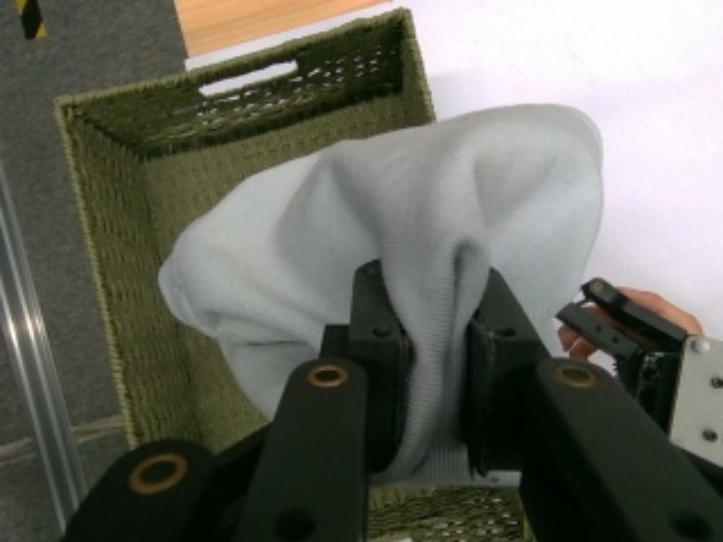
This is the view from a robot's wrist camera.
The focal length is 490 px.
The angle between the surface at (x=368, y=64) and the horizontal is 87°.
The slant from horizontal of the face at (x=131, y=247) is 87°.
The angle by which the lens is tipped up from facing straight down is 3°.
